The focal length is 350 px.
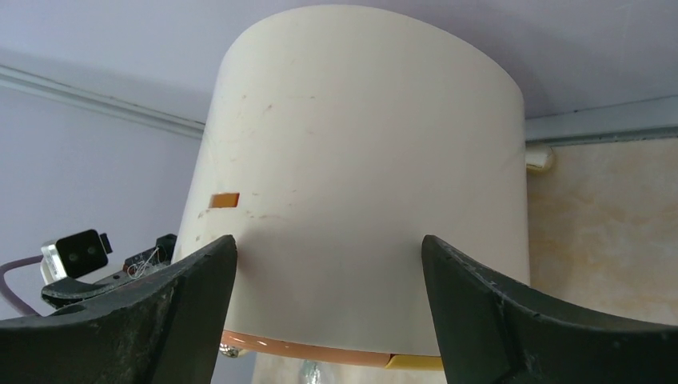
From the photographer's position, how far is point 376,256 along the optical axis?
0.142m

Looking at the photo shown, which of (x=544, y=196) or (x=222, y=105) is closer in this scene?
(x=222, y=105)

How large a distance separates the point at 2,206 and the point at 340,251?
758mm

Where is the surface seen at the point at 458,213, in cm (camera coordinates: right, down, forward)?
(5.4, 0.9, 15.7)

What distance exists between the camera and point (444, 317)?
0.119 meters

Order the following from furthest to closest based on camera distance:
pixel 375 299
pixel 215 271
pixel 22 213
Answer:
pixel 22 213 → pixel 375 299 → pixel 215 271

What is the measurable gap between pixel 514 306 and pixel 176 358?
0.085m

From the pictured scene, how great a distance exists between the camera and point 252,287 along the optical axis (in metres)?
0.142

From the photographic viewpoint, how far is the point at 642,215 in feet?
0.706

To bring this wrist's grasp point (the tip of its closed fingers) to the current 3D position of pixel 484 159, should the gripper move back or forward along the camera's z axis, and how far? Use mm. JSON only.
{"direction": "forward", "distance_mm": 22}

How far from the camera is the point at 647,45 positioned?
0.186m

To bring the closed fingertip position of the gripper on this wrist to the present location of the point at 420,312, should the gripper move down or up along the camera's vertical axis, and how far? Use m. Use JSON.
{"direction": "down", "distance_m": 0.028}

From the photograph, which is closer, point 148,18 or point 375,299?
point 375,299

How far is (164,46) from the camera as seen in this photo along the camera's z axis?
1.108ft

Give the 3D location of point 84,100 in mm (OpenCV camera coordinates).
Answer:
(-479, -176, 642)

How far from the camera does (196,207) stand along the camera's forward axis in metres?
0.171

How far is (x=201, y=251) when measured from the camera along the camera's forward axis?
0.391 ft

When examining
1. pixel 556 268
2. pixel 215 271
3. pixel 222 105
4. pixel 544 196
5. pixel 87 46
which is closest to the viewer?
pixel 215 271

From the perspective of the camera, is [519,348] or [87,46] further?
[87,46]

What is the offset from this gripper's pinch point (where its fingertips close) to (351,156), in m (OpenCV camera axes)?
(0.009, -0.037, 0.000)

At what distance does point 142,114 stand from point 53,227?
269 millimetres

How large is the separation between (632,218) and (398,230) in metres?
0.179

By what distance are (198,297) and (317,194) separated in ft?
0.201

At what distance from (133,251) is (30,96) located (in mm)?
336

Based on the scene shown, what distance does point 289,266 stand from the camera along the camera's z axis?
0.141 meters

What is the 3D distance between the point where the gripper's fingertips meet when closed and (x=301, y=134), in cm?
4.9

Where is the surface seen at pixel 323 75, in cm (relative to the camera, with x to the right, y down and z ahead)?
(-0.7, -5.5, 16.1)
